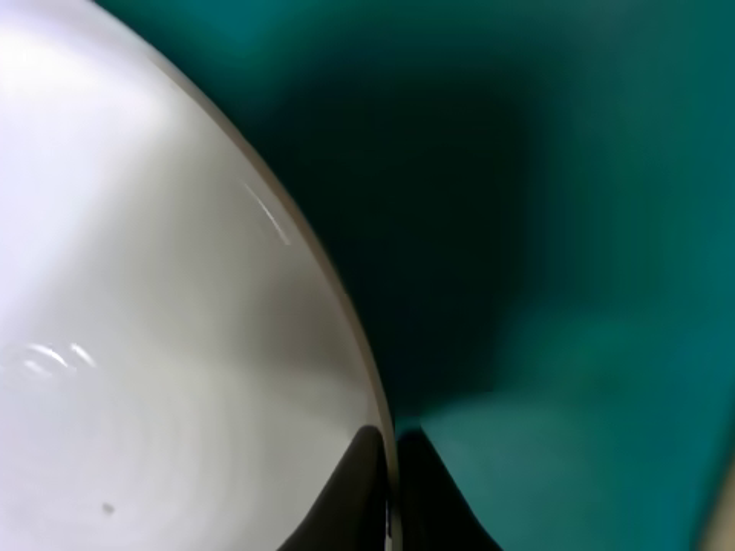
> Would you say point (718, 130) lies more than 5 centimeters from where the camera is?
Yes.
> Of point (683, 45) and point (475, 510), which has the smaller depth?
Point (683, 45) is closer to the camera.
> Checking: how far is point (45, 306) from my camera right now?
The depth is 11.1 centimeters.
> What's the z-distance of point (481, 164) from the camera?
Roughly 8.6 centimeters from the viewpoint.
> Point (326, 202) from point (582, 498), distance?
Roughly 8.1 centimeters.
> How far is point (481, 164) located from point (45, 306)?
The distance is about 9.7 centimeters.
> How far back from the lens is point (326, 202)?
I'd say 9.4 centimeters.
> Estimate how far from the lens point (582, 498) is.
10.2 centimeters or so.
